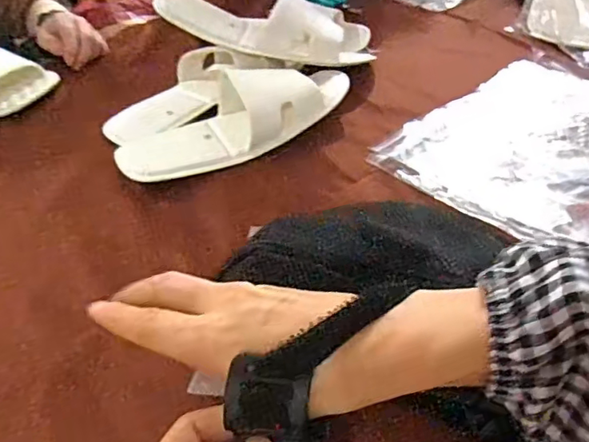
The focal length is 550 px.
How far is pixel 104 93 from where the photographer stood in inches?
32.57

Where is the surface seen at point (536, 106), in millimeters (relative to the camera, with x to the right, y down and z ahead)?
(291, -136, 615)

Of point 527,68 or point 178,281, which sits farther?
point 527,68

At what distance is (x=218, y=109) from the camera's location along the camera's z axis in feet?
2.326

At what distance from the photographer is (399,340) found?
0.238m

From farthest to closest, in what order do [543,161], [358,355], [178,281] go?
[543,161] → [178,281] → [358,355]

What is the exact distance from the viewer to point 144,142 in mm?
679

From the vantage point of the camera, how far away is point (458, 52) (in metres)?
0.749

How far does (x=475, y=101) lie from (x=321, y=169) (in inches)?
8.38

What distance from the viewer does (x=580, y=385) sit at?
0.223m

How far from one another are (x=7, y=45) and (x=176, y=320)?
1.028 metres

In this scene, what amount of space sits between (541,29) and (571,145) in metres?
0.287

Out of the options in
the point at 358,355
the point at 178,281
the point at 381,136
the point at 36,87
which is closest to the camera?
the point at 358,355

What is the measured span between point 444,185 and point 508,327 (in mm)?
341

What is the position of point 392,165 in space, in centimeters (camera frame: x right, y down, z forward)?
(10.8, -5.9, 58.3)

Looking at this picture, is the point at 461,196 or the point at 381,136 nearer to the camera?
the point at 461,196

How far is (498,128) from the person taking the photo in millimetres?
598

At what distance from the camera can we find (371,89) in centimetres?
72.2

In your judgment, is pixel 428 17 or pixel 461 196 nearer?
pixel 461 196

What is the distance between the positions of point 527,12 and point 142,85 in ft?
1.913

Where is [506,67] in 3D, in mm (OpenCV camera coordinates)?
(286, -206, 697)

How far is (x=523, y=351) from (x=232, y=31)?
23.71 inches

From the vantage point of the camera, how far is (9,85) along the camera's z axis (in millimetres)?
819
